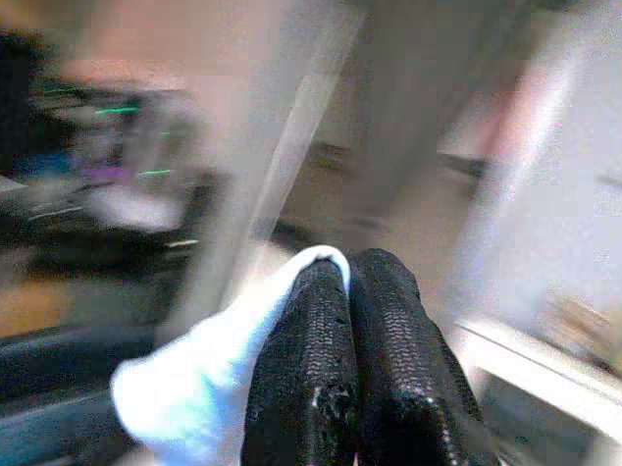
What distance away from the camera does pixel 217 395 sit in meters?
0.095

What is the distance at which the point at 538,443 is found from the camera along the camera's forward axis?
0.817 m

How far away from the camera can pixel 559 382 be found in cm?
80.6

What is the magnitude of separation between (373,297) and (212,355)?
4.4cm

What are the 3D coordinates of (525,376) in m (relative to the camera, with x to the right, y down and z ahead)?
(0.450, 0.301, 0.833)

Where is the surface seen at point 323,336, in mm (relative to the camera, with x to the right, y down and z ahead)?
(2, 16, 62)

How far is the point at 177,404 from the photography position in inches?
3.94

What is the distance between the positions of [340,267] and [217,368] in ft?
0.123

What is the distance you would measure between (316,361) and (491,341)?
3.048ft

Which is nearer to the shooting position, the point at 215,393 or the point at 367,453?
the point at 367,453

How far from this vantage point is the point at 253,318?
0.302 ft

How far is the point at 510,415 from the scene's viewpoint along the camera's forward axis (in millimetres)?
844

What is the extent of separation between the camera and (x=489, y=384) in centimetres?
87.0

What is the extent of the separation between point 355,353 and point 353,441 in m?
0.013

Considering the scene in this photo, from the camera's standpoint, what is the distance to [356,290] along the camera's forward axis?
0.082 metres

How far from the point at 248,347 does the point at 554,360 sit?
0.944 meters

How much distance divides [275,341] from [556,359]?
1.000m

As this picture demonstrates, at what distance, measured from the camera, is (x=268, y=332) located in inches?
3.55

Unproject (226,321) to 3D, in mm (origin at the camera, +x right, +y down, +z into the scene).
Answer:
(-21, 21, 96)

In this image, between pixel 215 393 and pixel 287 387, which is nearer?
pixel 287 387
